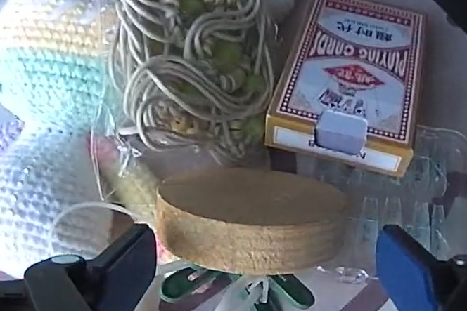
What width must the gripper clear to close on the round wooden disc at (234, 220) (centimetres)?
Approximately 6 centimetres.
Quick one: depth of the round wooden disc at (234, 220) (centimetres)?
Approximately 14 centimetres.
